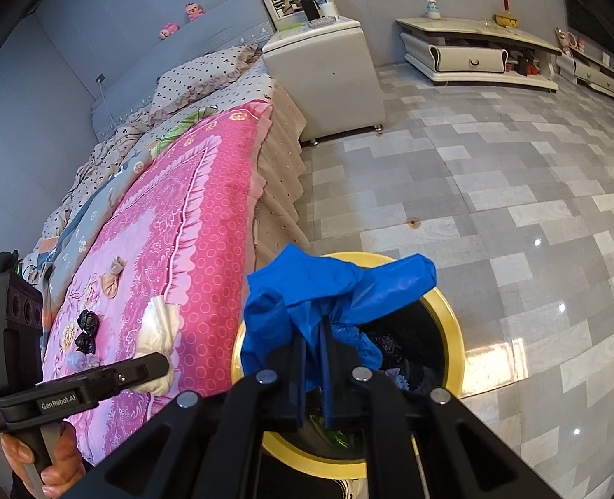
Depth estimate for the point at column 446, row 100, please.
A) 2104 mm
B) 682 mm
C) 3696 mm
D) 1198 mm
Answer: D) 1198 mm
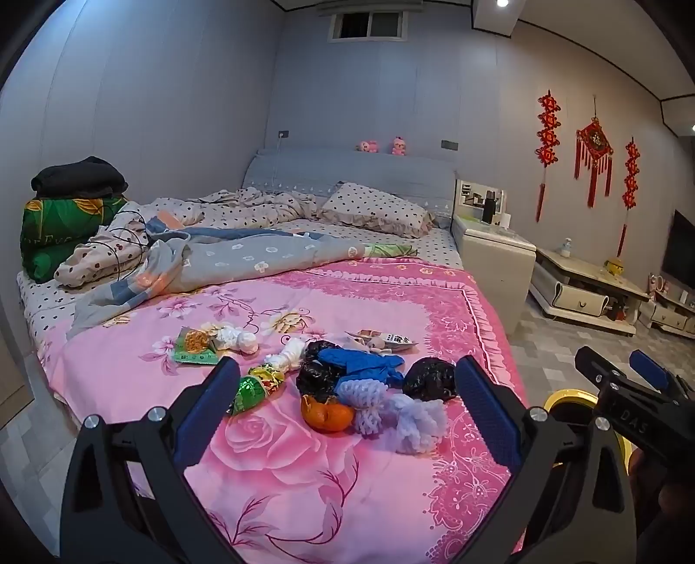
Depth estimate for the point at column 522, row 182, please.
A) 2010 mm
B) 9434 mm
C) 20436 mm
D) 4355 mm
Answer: A) 2010 mm
